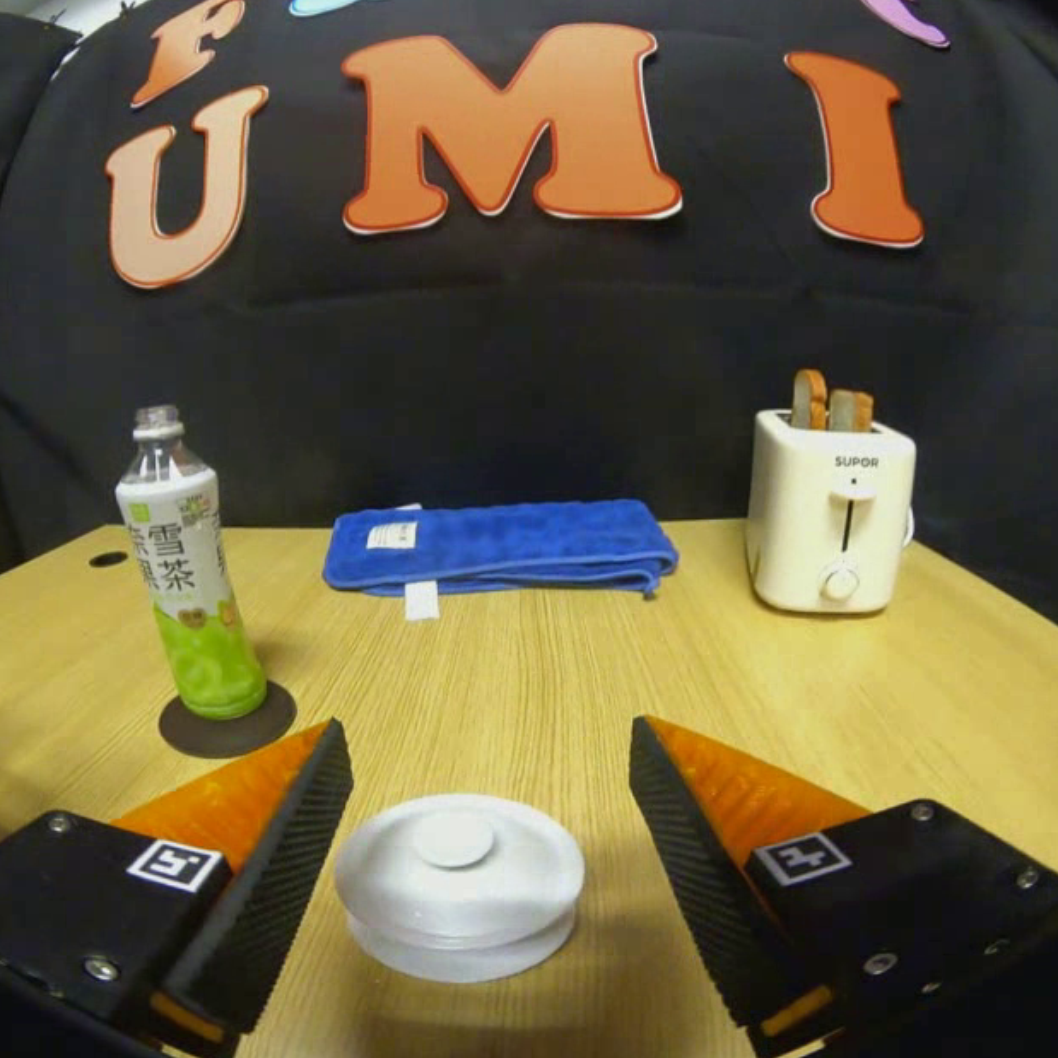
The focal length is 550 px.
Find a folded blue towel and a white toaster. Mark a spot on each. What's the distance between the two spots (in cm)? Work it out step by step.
Folded blue towel: pixel (498, 546), depth ~ 58.9 cm
White toaster: pixel (834, 511), depth ~ 37.6 cm
Gap across the image ~ 27.0 cm
Depth gap = 58.9 - 37.6 = 21.3 cm
Straight-line distance = sqrt(gap across the image**2 + depth gap**2) = sqrt(27.0**2 + 21.3**2) = 34.4 cm
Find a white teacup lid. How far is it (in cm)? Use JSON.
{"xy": [458, 874], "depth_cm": 13.6}
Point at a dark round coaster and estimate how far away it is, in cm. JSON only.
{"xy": [226, 735], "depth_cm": 29.6}
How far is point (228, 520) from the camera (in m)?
0.75
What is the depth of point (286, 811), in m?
0.09
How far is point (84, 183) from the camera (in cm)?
57.8
